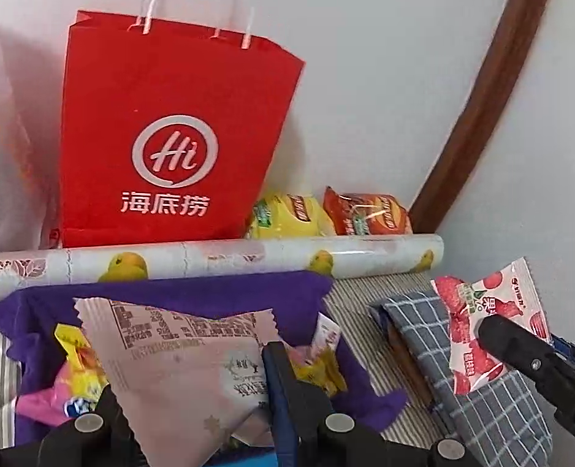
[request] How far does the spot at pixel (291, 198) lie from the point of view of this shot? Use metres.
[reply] 0.563 m.
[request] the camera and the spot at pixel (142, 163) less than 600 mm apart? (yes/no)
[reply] Yes.
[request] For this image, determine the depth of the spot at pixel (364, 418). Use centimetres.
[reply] 33.3 cm.
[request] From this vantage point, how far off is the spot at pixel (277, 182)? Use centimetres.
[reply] 59.7 cm.
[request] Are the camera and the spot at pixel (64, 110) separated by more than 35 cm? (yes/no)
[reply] No.
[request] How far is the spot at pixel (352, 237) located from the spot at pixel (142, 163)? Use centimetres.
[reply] 30.9 cm.
